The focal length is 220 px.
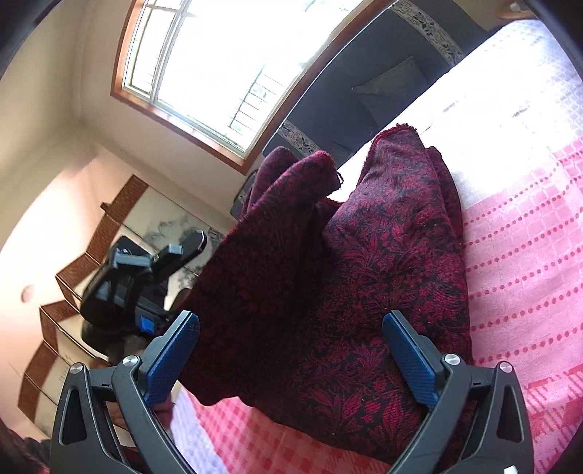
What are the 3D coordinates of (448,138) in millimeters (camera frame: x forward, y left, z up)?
(188, -181, 127)

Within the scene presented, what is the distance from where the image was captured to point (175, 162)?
6.254ft

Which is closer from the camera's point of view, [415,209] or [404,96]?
[415,209]

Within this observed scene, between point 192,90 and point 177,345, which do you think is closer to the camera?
point 177,345

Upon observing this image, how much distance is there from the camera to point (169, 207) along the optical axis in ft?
6.791

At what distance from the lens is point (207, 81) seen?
1.392 meters

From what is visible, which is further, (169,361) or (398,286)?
(398,286)

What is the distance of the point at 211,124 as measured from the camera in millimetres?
1737

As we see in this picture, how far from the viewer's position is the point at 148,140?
1751 millimetres

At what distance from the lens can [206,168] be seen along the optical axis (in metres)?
1.878

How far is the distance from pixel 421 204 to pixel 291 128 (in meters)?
1.306

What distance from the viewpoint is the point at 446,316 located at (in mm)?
88

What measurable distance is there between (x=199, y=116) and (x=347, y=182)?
1.932 metres

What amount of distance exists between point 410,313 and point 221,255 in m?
0.115

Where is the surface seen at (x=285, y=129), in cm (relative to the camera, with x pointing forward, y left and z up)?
(125.0, 3.5, 73.5)

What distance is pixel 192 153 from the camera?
5.823 ft

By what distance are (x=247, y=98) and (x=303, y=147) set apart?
2.445ft

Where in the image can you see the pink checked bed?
[528,255]
